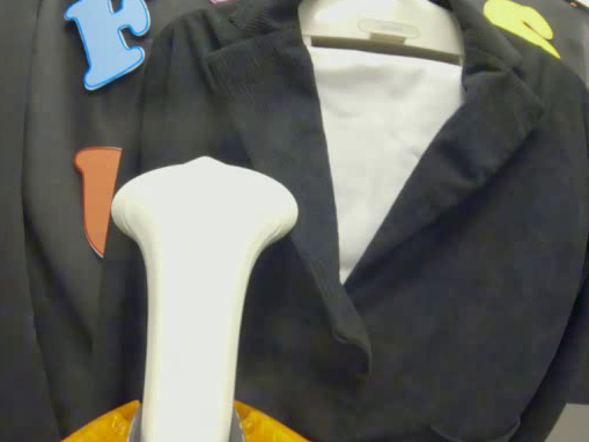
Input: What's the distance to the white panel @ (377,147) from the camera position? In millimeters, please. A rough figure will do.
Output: Looking through the camera, the white panel @ (377,147) is about 259 mm away.
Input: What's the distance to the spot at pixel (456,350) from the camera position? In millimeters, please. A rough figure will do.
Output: Looking through the camera, the spot at pixel (456,350) is about 224 mm away.
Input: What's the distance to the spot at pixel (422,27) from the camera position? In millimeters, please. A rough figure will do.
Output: Looking through the camera, the spot at pixel (422,27) is about 257 mm away.
